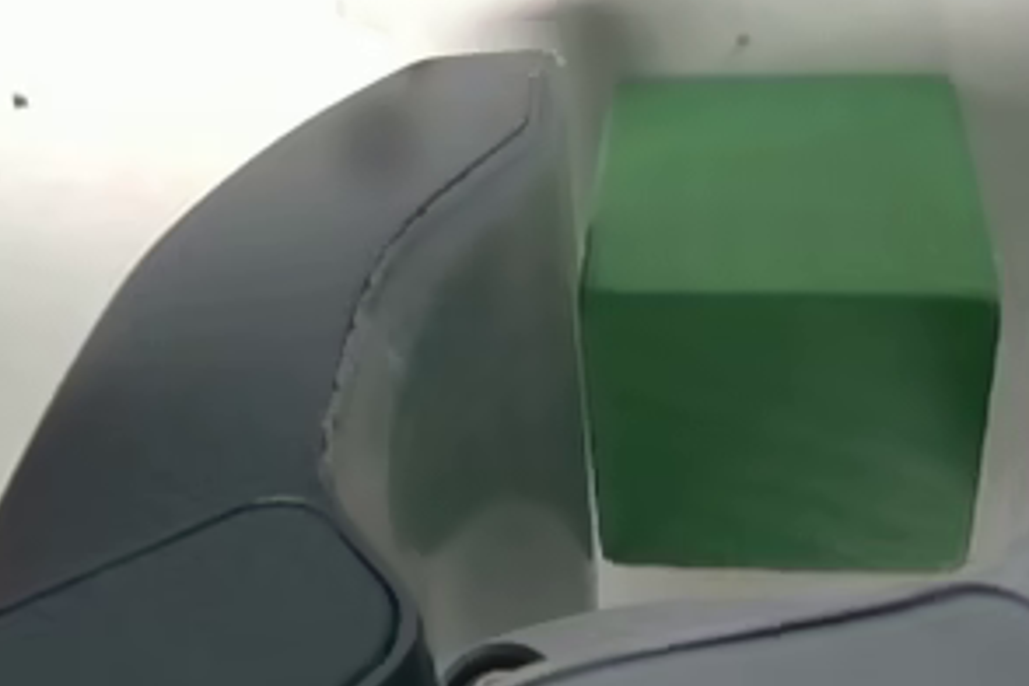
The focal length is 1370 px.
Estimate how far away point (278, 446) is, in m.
0.08
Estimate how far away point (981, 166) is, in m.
0.16
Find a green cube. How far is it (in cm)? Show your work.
Pixel: (792, 320)
Endpoints: (582, 322), (999, 322)
Size in pixels = 999 − 582 = 417 px
Physical size ≈ 3.6 cm
Depth = focal length × physical size / size in pixels = 1370 × 3.6 / 417 = 11.8 cm
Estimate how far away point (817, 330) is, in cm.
11.9
